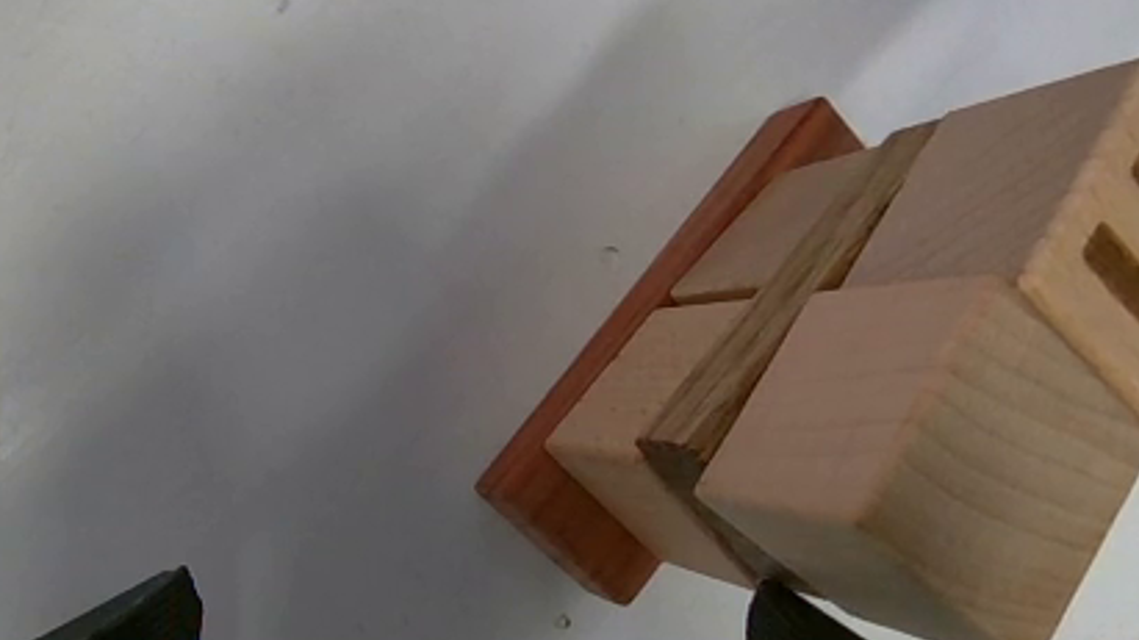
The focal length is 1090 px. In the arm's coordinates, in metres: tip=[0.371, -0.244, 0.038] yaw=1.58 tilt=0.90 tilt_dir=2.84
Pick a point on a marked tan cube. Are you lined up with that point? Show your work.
Marked tan cube: at (929, 458)
Where the gripper would land if lowered vertically: (407, 567)
Offset right in the image: about 0.027 m
Offset up in the image: about 0.021 m
Image right, in the arm's axes = (cos(yaw), sin(yaw)) = (cos(1.58), sin(1.58)) = (-0.009, 1.000)
Image up, in the arm's axes = (-sin(yaw), cos(yaw)) = (-1.000, -0.009)
Move = offset right * image right + offset up * image up = 0.027 * (-0.009, 1.000) + 0.021 * (-1.000, -0.009) = (-0.021, 0.027) m
Goal = tip + move = (0.371, -0.244) + (-0.021, 0.027) = (0.350, -0.217) m
Length of the move = sqrt((-0.021)^2 + 0.027^2) = 0.034 m
Lined up (within 0.02 m)? 0.034 >= 0.02, so no
